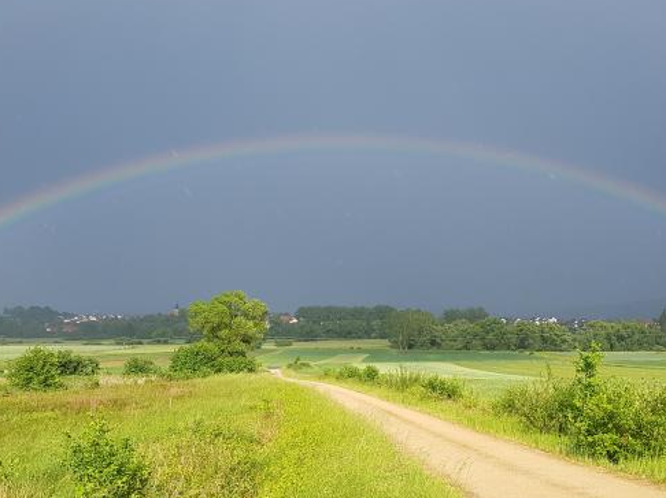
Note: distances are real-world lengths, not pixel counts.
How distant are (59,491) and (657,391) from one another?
43.7 feet

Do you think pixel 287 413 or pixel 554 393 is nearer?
pixel 554 393

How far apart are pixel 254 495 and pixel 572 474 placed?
708 centimetres

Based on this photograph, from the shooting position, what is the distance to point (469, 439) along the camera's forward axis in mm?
22068

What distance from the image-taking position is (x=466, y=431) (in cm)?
2457

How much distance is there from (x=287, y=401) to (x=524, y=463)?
64.6 feet

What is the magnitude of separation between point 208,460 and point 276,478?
169 cm

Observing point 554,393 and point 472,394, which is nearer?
point 554,393

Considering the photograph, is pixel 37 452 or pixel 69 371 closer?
pixel 37 452

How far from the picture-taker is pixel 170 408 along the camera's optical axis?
112ft

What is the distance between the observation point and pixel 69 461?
44.2ft

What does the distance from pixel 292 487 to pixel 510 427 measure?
13.8 meters

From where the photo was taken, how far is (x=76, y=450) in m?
12.7

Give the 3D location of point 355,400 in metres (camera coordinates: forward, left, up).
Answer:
(42.07, -1.34, -8.85)

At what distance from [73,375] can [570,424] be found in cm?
6450

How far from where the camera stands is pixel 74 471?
42.8 ft

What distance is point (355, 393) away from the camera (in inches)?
1996

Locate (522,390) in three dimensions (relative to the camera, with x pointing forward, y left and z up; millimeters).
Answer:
(26768, -7093, -5331)

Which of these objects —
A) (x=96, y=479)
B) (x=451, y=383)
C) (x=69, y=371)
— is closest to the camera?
(x=96, y=479)

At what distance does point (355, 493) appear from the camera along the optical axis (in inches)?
457

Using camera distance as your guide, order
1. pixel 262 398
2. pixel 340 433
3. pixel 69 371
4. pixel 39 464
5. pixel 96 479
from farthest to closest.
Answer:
pixel 69 371 → pixel 262 398 → pixel 340 433 → pixel 39 464 → pixel 96 479

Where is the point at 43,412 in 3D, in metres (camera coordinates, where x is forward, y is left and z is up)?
(35.35, 13.83, -7.88)

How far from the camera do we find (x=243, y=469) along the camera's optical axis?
47.4 ft
